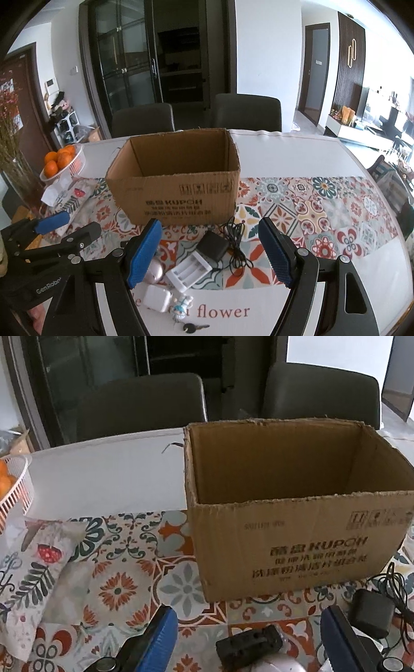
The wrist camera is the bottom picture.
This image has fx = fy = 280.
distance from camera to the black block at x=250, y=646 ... 0.234 meters
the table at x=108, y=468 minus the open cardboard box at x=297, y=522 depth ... 0.333 meters
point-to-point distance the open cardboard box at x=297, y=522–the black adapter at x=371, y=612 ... 0.146 meters
